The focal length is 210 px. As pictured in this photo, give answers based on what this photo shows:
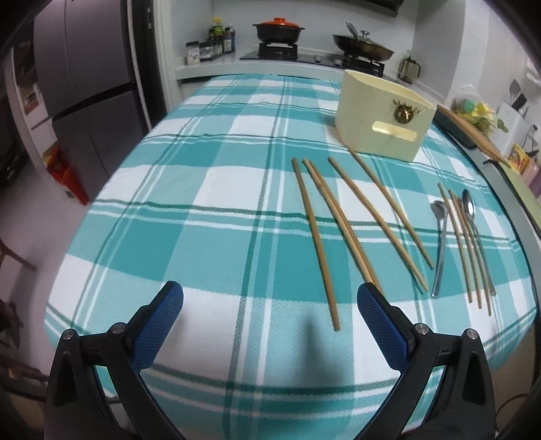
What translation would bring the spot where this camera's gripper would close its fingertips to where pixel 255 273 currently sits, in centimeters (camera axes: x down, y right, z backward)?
(1.0, -1.1, -5.5)

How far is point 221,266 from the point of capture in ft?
0.619

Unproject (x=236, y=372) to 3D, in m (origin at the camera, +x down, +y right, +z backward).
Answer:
(0.113, -0.025, -0.129)

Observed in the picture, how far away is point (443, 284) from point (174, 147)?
1.457ft

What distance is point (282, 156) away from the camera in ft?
0.986

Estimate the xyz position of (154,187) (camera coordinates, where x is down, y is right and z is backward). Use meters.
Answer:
(-0.050, -0.157, -0.252)

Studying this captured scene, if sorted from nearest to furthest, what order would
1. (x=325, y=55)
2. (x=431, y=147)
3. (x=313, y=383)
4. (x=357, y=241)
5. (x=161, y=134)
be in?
(x=313, y=383)
(x=357, y=241)
(x=161, y=134)
(x=431, y=147)
(x=325, y=55)

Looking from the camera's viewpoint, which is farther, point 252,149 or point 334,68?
point 334,68

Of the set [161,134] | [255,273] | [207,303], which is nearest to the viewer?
[207,303]

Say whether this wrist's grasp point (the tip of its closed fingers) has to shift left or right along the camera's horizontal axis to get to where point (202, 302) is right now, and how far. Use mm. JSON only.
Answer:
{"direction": "left", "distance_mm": 57}

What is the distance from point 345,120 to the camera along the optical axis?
322 mm

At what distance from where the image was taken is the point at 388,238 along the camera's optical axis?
214 millimetres

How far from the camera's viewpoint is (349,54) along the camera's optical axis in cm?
72.0

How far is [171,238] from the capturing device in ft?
0.671

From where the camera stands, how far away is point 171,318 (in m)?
0.093

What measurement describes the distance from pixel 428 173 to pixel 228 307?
0.413 metres

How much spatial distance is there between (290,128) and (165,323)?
0.368 meters

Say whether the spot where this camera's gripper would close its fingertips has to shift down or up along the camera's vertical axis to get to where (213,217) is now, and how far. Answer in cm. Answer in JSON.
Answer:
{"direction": "up", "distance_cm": 4.2}

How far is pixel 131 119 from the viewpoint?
0.716 m

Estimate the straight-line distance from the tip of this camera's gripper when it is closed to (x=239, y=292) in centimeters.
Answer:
5.5

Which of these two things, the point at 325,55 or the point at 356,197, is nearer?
the point at 356,197

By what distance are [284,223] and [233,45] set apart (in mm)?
1250

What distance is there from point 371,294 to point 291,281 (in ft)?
0.314

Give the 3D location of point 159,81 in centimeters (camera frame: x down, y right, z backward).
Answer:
(-55.1, -42.3, -58.4)

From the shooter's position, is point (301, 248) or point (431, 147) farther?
point (431, 147)

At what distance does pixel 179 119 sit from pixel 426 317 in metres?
0.532

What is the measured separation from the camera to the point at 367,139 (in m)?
0.303
